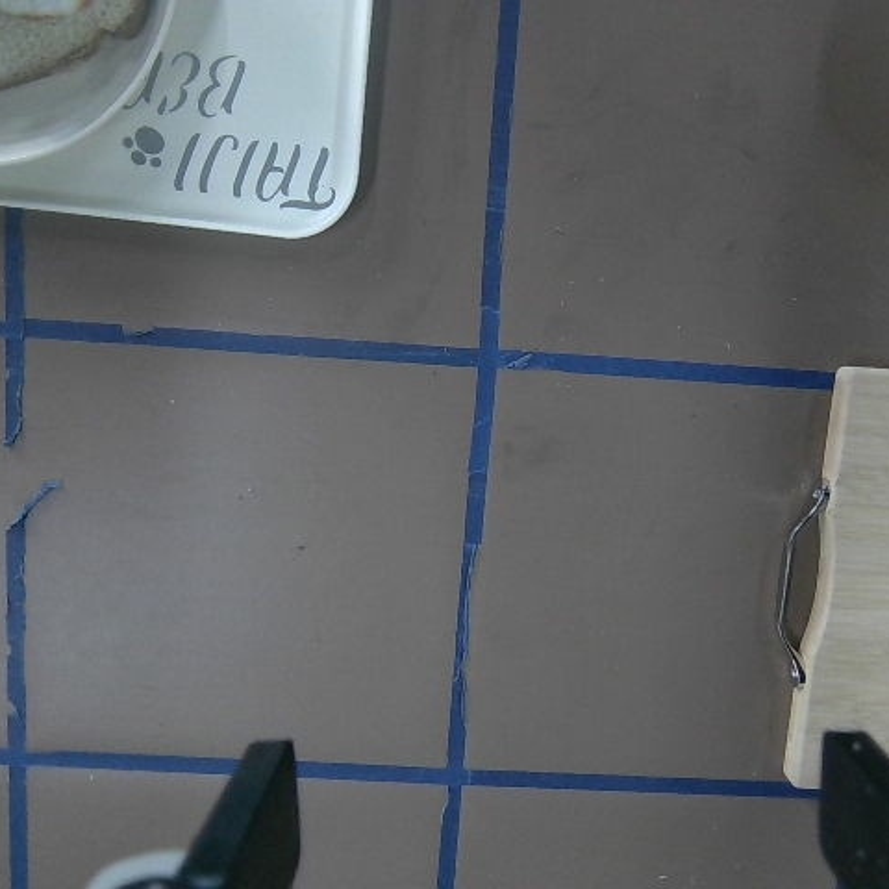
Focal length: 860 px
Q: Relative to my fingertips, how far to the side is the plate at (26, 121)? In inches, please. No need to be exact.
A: 10 in to the left
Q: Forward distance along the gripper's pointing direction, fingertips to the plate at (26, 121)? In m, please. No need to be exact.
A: 0.29 m
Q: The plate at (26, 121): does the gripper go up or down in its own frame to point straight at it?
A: up
